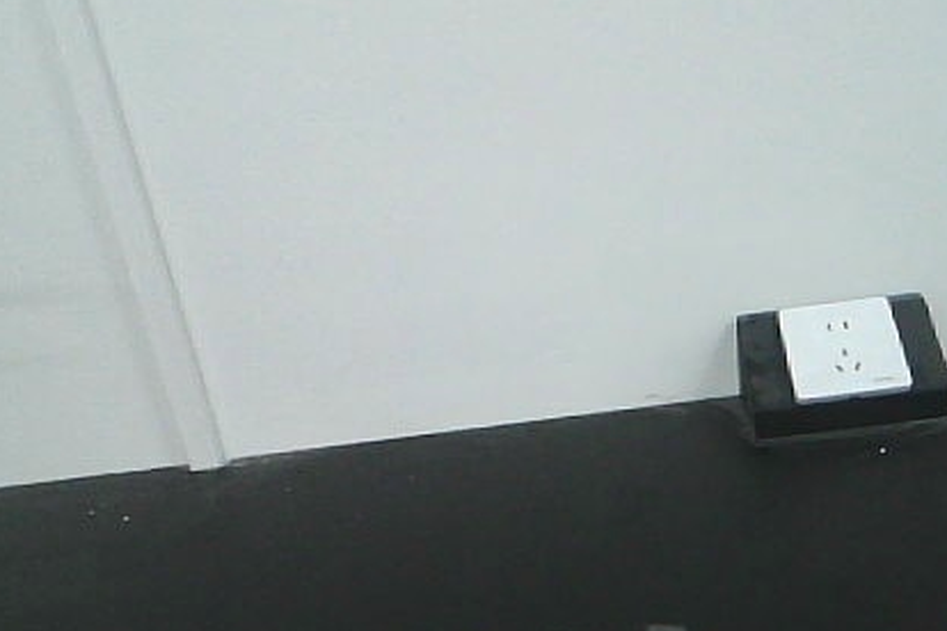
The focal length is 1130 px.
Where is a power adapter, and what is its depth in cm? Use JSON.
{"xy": [852, 366], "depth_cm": 83.2}
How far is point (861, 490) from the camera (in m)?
0.747
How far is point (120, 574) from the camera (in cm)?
76.0
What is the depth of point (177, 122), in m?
0.807
